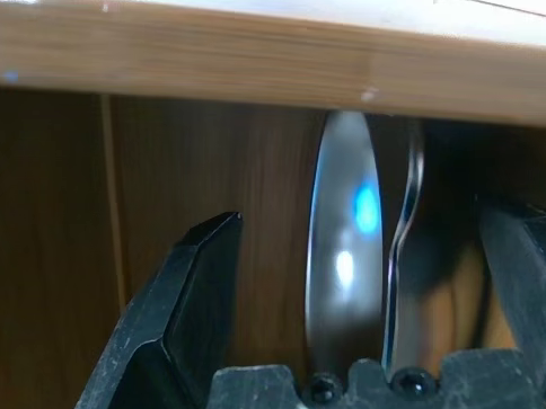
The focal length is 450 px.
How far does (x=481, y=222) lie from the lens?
9.6 centimetres

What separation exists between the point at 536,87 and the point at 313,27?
0.034 m

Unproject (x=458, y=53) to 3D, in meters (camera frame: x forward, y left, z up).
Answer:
(0.060, -0.026, 0.021)

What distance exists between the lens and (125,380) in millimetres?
66

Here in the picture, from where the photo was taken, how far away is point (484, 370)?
0.060 m

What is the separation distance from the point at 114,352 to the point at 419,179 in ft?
0.231

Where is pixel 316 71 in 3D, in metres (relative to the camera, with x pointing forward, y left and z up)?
(0.061, -0.006, 0.018)

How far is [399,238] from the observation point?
108 mm

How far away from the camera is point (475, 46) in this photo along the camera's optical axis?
6.0 cm

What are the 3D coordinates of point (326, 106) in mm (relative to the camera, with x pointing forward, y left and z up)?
(66, -8, 15)

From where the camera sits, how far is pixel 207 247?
89mm

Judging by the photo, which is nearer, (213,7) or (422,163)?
(213,7)

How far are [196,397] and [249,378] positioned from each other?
0.019 metres

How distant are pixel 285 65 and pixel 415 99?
20mm

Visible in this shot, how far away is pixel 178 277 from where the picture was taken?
0.081 meters

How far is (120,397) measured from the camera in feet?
0.214

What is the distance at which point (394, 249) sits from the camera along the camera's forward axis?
0.111 meters

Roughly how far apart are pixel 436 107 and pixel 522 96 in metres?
0.013

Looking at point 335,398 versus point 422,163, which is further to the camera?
point 422,163

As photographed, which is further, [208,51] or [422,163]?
[422,163]
